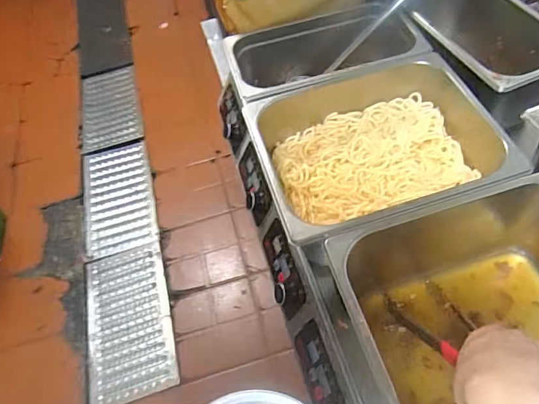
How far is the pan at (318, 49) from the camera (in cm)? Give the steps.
Endpoints: (230, 74), (410, 21)
Physical size ≈ 32.8 cm
Apparent size = sqrt((410 - 230)^2 + (74 - 21)^2) = 188 px
Focal length ≈ 450 px
Distance = focal length * physical size / apparent size = 450 * 32.8 / 188 = 78.5 cm
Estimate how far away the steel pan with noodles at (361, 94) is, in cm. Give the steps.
Endpoints: (270, 194), (498, 122)
Physical size ≈ 34.6 cm
Apparent size = sqrt((498 - 270)^2 + (194 - 122)^2) = 239 px
Distance = focal length * physical size / apparent size = 450 * 34.6 / 239 = 65.1 cm
